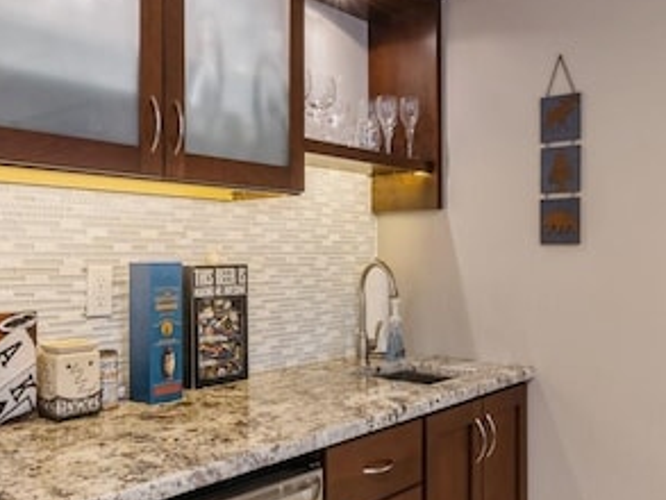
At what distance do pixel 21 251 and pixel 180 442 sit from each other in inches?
24.8

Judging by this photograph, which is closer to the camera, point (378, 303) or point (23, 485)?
point (23, 485)

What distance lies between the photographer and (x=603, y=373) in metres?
1.99

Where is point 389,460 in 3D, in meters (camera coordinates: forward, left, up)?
(1.55, -0.13, -0.50)

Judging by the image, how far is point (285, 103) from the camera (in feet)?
5.83

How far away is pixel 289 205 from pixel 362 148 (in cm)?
31

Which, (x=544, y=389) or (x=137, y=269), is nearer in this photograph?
(x=137, y=269)

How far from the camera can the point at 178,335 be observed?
5.61 feet

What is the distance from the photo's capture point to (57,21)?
134cm

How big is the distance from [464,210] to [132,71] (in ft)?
4.19

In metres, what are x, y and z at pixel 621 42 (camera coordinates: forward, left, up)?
(1.98, -0.85, 0.61)

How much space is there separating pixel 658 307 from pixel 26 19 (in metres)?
1.74

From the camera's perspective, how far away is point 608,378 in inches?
78.0

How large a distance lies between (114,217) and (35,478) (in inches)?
32.8

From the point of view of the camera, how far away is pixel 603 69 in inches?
79.5

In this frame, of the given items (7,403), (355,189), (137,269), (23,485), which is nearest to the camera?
(23,485)

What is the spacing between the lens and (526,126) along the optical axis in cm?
219

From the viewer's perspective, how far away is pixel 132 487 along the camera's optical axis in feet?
3.35

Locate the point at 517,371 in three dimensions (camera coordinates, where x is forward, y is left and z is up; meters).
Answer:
(2.09, -0.58, -0.39)

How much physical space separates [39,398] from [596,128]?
1.70 m

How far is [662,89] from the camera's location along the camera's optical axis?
189cm

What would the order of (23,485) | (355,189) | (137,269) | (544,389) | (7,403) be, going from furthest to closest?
(355,189)
(544,389)
(137,269)
(7,403)
(23,485)

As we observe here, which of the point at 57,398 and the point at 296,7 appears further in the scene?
the point at 296,7
